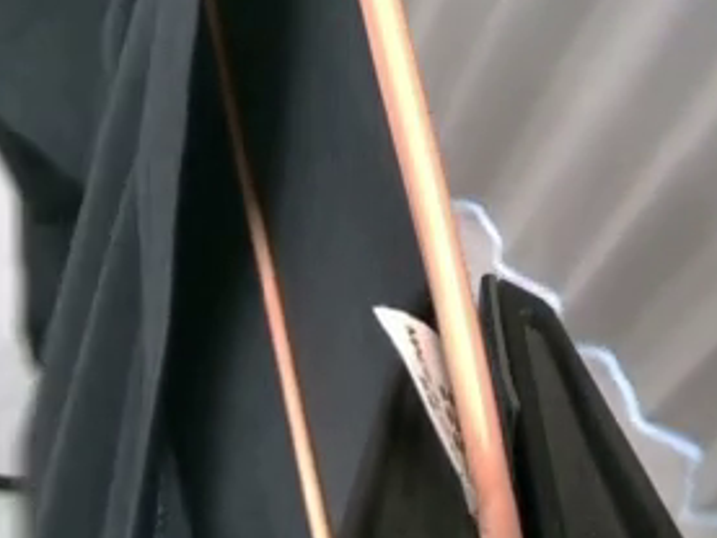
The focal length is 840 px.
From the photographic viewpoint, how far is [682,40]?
1.284 meters

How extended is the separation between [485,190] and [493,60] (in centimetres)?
27.2

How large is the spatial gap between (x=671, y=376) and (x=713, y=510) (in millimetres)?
249

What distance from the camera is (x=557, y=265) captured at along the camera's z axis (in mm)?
1637

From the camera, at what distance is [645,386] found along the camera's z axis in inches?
60.26

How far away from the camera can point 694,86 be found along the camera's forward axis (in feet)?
4.240

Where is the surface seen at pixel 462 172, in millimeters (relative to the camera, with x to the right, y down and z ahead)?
(215, -197, 1734)

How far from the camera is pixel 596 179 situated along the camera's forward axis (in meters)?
1.497

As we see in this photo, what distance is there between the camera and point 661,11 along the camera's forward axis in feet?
4.260

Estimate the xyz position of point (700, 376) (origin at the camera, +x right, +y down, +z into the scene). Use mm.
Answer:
(597, 187, 1420)

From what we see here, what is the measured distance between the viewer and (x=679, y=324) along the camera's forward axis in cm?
144.3

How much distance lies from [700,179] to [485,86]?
46.8cm

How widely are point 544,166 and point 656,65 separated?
308 mm

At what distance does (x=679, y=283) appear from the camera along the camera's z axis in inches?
55.92

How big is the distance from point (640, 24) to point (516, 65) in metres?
0.265

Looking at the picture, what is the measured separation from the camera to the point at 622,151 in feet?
4.702

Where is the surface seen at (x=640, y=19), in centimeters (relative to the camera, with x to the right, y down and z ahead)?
(44.8, -39.4, 133.1)
